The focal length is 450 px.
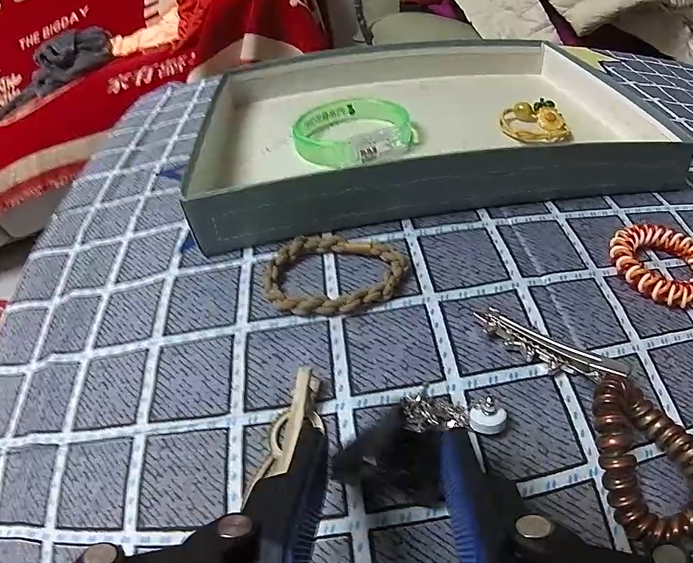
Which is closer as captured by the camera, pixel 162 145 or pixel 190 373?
pixel 190 373

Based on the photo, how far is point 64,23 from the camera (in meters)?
1.167

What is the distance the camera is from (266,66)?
35.0 cm

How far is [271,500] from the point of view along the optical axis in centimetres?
8.4

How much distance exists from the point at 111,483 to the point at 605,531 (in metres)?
0.168

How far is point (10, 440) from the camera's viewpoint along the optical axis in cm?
15.3

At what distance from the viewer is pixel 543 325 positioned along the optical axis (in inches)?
6.54

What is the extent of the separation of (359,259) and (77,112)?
3.425 ft

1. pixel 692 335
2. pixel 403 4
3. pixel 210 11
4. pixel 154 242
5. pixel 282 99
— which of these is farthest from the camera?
pixel 403 4

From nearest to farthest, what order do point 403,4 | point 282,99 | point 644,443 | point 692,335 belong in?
point 644,443 → point 692,335 → point 282,99 → point 403,4

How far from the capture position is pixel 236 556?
0.068 meters

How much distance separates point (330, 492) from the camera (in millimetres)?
130

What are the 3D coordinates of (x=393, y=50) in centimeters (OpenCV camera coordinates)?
(3.6, -19.9, 35.3)

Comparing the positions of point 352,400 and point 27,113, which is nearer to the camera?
point 352,400

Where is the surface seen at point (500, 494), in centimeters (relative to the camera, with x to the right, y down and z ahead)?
(3.1, 4.4, 8.2)

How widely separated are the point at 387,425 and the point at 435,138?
0.202 metres

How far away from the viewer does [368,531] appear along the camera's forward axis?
0.119 metres

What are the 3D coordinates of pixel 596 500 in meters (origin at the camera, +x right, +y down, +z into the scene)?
(0.077, 0.067, 0.113)

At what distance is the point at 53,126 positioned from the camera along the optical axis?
909 millimetres

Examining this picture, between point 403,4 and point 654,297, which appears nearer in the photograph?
point 654,297

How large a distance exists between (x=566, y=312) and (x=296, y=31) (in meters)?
0.866

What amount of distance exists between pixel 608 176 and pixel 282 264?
178 millimetres

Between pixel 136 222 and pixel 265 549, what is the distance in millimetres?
233
